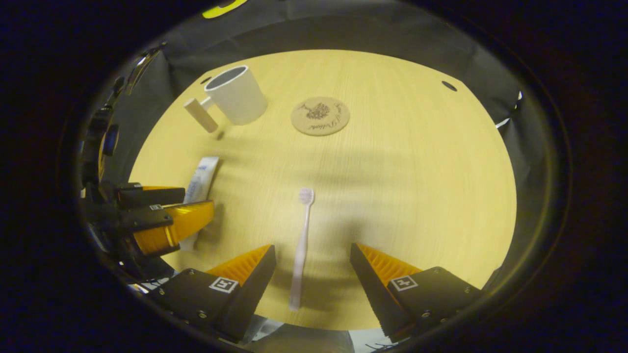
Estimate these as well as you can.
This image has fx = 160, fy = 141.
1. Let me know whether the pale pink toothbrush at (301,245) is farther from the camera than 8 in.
no
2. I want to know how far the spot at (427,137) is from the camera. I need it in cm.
approximately 18.7 cm
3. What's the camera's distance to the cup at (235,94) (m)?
approximately 0.166 m
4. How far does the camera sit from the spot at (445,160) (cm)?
approximately 17.0 cm
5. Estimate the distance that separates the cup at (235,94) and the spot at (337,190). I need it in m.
approximately 0.199 m
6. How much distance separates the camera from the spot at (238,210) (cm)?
approximately 18.1 cm
